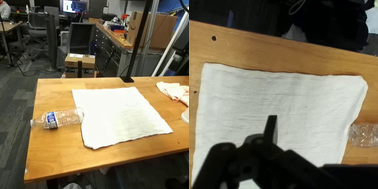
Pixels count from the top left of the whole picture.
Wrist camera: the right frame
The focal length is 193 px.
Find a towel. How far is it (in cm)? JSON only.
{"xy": [282, 100], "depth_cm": 45.9}
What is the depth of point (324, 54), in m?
0.444
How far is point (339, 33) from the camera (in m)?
0.945
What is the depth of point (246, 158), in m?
0.110
